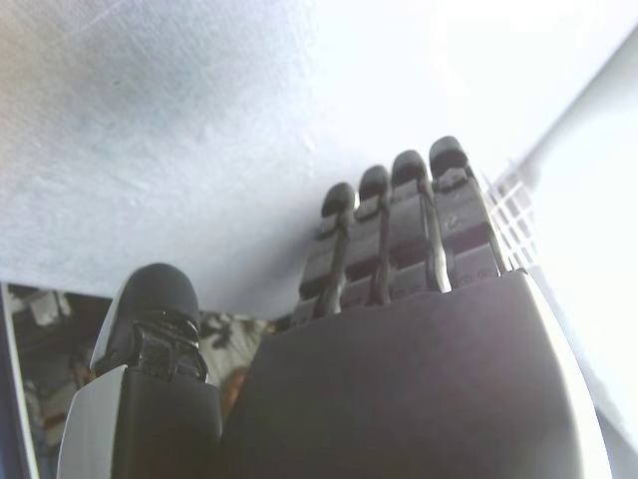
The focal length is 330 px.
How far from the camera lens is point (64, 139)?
0.584 ft

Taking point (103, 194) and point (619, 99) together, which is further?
point (619, 99)

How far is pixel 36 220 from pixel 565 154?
63.9 centimetres

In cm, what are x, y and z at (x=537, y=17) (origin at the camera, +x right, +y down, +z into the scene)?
(15.7, -18.9, 25.7)

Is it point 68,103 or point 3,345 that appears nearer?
point 68,103

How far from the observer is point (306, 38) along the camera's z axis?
0.187 metres

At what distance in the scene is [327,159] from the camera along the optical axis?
0.304 metres

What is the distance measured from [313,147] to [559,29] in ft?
0.794

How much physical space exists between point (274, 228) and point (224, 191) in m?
0.111

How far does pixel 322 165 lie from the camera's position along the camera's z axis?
31.0cm

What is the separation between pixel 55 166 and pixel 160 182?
6.2cm

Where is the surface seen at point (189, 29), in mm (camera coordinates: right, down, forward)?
(-73, -108, 156)

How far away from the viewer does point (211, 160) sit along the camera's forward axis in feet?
0.796

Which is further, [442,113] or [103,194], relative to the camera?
[442,113]

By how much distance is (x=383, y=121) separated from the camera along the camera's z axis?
290 millimetres

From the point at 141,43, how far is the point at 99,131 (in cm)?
6.0

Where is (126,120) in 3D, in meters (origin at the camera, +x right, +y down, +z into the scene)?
(-0.121, -0.076, 0.184)

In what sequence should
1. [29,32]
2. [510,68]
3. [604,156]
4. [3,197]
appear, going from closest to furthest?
[29,32] → [3,197] → [510,68] → [604,156]

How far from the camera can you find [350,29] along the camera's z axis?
194mm

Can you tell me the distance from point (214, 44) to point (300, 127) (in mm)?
91

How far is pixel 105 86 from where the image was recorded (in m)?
0.162

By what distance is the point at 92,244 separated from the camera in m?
0.275

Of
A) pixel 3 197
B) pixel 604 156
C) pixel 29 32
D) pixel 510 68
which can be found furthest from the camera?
pixel 604 156
